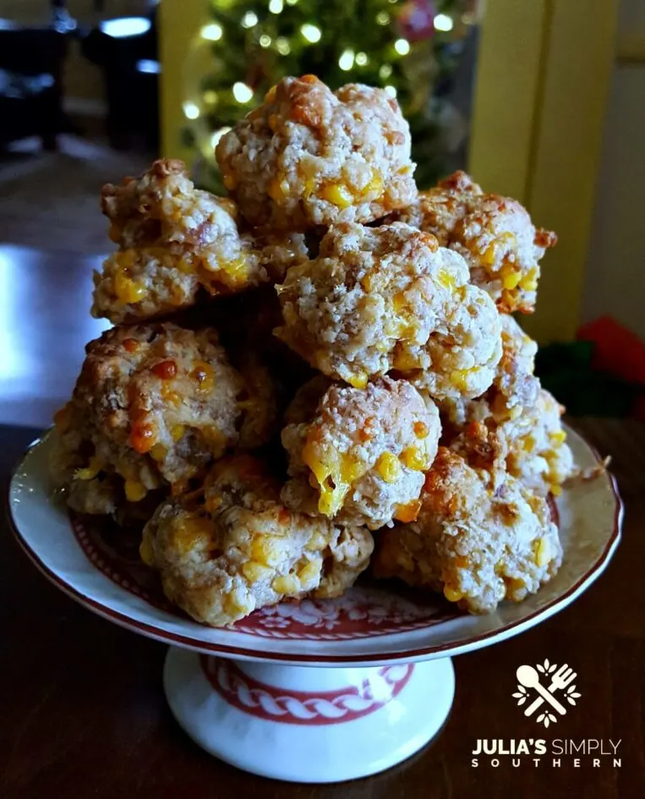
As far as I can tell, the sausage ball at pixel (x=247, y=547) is 36 cm from the camera.
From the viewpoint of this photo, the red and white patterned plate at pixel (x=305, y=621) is 37 cm away.
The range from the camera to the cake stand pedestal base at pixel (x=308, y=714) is 40 cm.
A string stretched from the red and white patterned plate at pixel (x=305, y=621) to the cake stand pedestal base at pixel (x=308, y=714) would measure 5 cm.
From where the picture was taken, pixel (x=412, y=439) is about 36 cm away.
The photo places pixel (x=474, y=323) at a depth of 36 cm.
